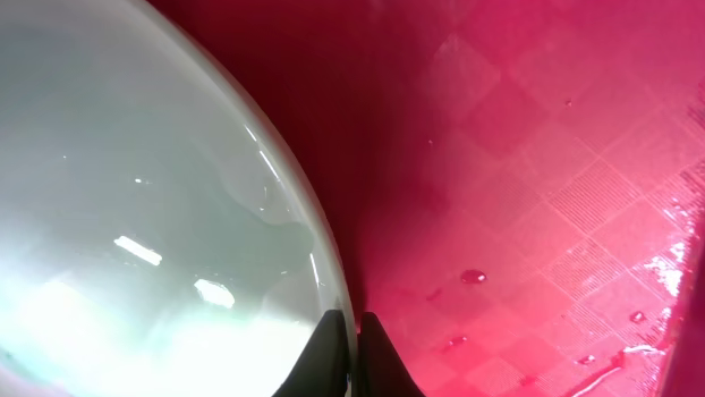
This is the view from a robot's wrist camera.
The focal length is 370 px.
the surface at x=381, y=202 depth estimate (cm) = 8.6
camera range to the surface at x=215, y=255 (cm) = 10.0
the surface at x=187, y=334 observed depth (cm) = 11.6
less depth (the surface at x=450, y=368 vs the surface at x=612, y=225) = surface at x=612, y=225
measured depth of the surface at x=349, y=69 (cm) = 7.5
